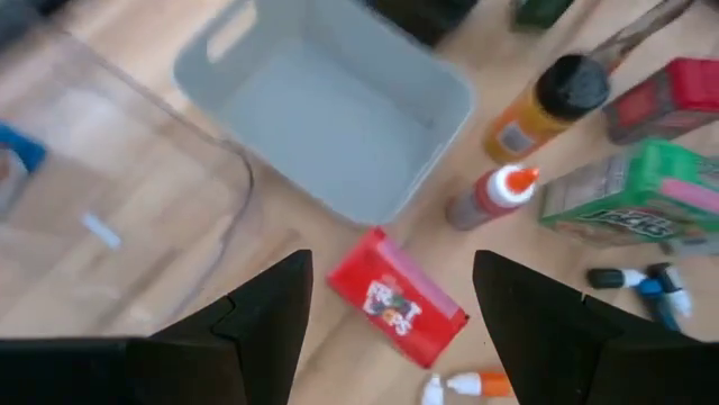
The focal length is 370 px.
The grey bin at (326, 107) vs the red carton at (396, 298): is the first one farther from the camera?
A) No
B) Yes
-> B)
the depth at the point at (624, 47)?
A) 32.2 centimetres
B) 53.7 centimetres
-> A)
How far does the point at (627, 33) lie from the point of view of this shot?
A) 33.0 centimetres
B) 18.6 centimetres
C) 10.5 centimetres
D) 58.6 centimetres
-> A)
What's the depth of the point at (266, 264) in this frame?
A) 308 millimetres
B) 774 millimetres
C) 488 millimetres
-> A)
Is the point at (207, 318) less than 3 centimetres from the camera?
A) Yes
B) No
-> B)
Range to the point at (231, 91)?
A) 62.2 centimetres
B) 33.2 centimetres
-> B)
